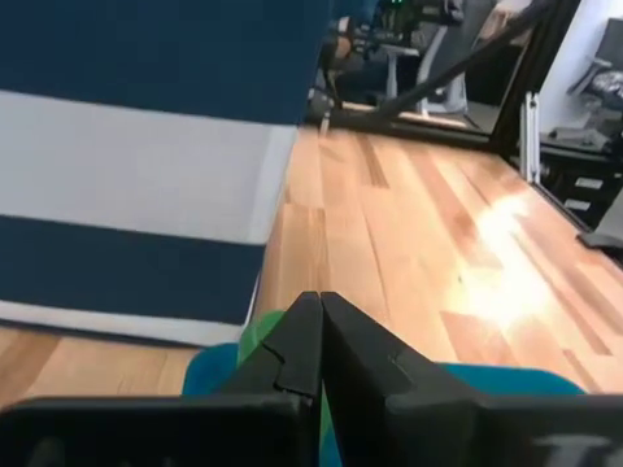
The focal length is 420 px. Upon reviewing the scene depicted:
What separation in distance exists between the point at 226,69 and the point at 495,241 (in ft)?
1.28

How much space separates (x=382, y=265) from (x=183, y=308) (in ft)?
0.66

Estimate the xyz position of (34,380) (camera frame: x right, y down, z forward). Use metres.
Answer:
(-0.156, 0.083, 0.224)

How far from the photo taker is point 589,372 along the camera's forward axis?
0.32 m

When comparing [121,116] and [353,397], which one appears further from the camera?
[121,116]

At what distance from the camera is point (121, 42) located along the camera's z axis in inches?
5.90

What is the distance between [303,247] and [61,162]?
238mm

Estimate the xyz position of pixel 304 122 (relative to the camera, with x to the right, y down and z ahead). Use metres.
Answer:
(-0.014, -0.185, 0.704)

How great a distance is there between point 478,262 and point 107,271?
0.34m

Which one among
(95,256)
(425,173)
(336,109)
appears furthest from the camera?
(336,109)

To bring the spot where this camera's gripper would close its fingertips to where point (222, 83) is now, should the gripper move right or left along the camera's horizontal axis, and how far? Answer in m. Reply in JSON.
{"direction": "left", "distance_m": 0.038}

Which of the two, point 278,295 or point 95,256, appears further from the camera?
point 278,295

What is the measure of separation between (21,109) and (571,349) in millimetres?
389

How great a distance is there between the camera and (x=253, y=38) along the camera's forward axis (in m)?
0.15

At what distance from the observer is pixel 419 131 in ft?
2.41

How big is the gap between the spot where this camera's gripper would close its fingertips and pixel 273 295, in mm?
221

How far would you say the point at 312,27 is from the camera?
0.495 feet

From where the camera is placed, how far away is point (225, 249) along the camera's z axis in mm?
215

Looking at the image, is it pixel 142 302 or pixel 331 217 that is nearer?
pixel 142 302

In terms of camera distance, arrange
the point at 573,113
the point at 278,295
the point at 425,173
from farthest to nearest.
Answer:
the point at 573,113
the point at 425,173
the point at 278,295

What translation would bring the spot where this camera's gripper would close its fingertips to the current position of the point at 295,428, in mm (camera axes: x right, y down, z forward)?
(-5, -4, -75)

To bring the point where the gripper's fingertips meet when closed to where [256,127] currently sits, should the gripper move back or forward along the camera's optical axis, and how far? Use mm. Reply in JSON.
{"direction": "forward", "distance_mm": 65}

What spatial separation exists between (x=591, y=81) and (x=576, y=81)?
0.11m

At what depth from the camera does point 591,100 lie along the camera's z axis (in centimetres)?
383.9

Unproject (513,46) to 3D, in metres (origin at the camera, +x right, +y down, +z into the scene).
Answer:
(0.323, -0.302, 0.695)

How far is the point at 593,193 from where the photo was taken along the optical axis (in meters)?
0.76

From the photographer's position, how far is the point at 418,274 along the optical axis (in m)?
0.39
